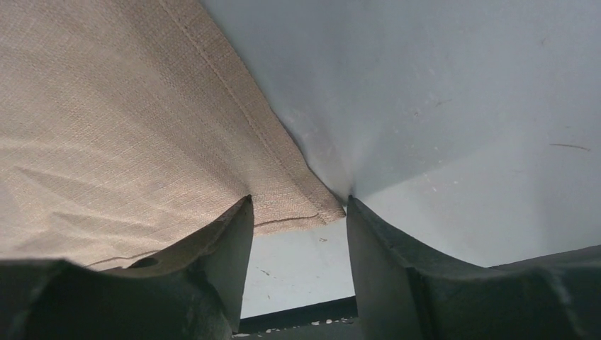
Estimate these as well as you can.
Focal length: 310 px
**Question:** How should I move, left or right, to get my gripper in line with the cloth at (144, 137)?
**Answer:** left

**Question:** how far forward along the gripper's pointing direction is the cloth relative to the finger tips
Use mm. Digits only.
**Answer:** 16

